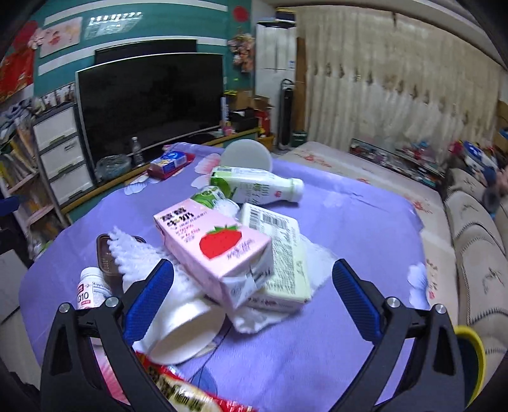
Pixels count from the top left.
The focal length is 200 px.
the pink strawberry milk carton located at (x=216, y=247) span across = 5.3 cm
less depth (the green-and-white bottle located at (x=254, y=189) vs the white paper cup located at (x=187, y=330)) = the white paper cup
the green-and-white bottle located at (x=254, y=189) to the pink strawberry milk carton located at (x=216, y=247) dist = 18.3 cm
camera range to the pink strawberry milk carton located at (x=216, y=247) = 12.8 cm
